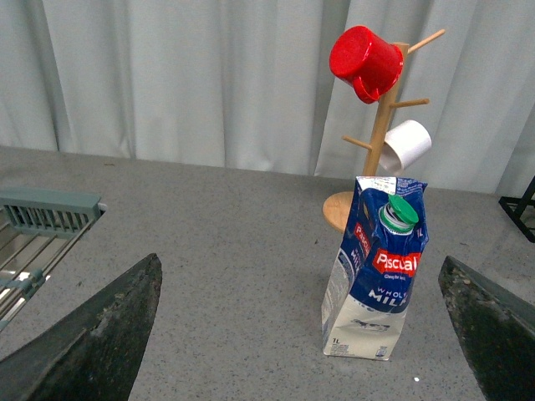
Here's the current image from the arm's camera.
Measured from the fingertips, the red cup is 36.6 centimetres away.
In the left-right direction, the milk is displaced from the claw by 8.2 centimetres right.
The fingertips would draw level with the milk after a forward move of 13.5 centimetres.
